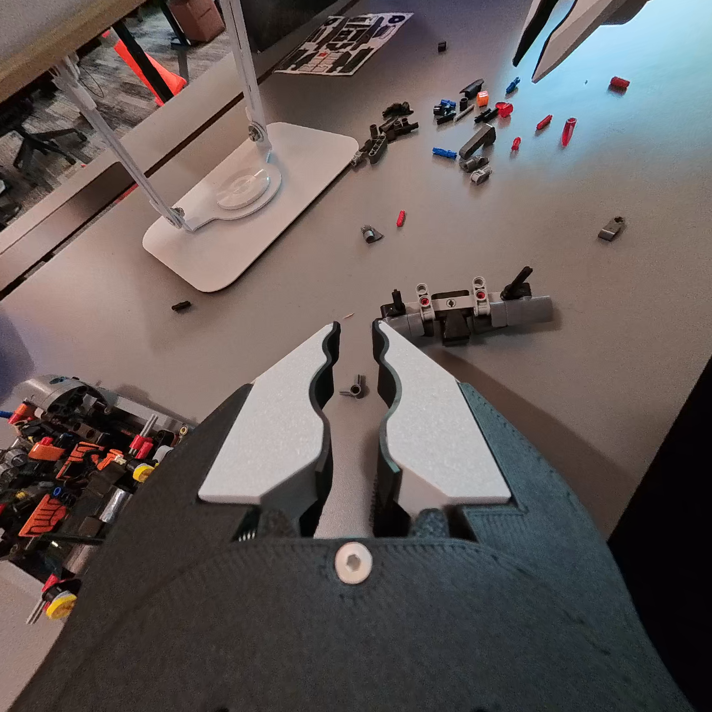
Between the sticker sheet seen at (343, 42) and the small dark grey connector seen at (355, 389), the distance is 54 cm.
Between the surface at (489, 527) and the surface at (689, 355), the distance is 18 cm.
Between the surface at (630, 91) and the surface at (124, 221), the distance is 53 cm.
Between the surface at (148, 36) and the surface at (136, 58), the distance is 340 cm.
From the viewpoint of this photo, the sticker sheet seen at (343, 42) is 44 cm away.
